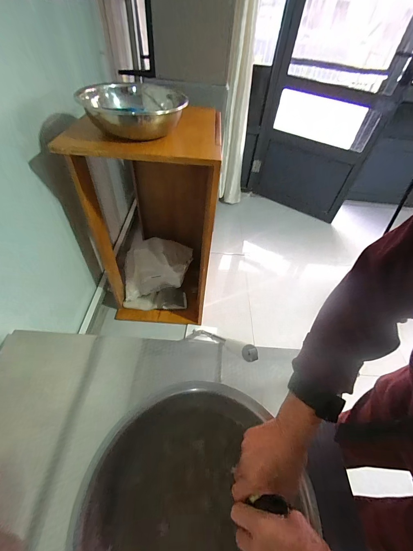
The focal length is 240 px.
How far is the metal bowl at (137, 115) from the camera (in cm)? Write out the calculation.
Edges: (74, 98), (188, 99)
Real size: about 32.8 cm
Size in pixels = sqrt((188 - 74)^2 + (99 - 98)^2) = 114 px
Depth = focal length * real size / size in pixels = 240 * 32.8 / 114 = 69.1 cm
